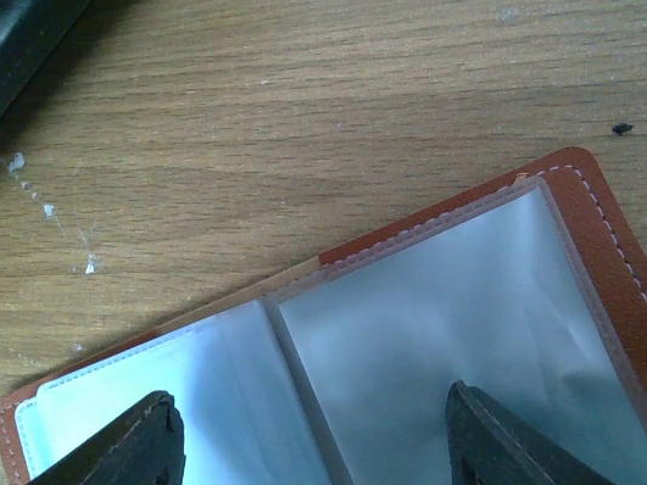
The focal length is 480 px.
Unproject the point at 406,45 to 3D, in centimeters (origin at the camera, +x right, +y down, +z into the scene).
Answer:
(1.8, -4.4, 10.7)

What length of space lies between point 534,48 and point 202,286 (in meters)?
0.091

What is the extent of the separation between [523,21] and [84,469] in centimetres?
11.3

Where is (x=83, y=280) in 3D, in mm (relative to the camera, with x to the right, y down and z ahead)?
(-64, 10, 126)

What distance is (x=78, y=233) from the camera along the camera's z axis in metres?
0.127

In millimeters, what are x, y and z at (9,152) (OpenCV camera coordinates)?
(-91, -26, 135)

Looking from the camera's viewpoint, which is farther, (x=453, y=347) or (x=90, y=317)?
(x=90, y=317)

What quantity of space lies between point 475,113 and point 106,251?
9.7cm

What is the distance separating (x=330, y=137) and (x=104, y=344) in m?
0.079

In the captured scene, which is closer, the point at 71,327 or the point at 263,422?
the point at 263,422

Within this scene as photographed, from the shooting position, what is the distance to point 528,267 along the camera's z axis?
9.4 centimetres

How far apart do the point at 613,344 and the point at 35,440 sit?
133 millimetres

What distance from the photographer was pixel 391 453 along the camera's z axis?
98 mm

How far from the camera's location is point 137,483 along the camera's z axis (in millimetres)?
75

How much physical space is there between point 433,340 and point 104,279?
85mm

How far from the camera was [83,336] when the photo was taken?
0.409ft

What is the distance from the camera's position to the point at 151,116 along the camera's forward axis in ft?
0.404

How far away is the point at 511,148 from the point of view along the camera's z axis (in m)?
0.100

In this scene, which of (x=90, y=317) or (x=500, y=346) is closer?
(x=500, y=346)

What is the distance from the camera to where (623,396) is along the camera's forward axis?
0.090 meters

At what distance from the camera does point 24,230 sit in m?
0.132
